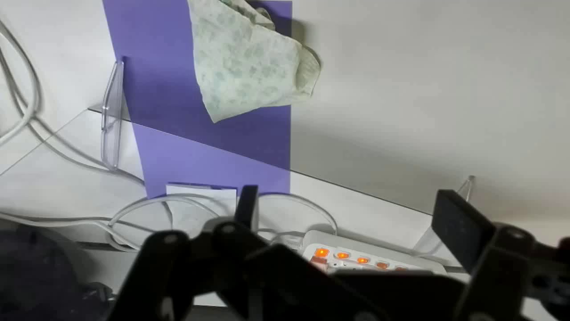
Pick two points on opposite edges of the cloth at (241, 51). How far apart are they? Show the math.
True size ~ 13.9 cm
Endpoints: (194, 63), (292, 39)
Size in the image = sqrt((292 - 194)**2 + (63 - 39)**2) = 101 px
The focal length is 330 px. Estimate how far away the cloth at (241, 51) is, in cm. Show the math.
Distance from the camera = focal length * true size / size in the image = 330 * 13.9 / 101 = 45.4 cm
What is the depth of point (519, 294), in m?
0.081
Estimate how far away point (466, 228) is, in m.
0.132
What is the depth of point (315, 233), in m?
0.632
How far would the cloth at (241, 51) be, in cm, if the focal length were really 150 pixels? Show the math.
Distance from the camera = focal length * true size / size in the image = 150 * 13.9 / 101 = 20.6 cm
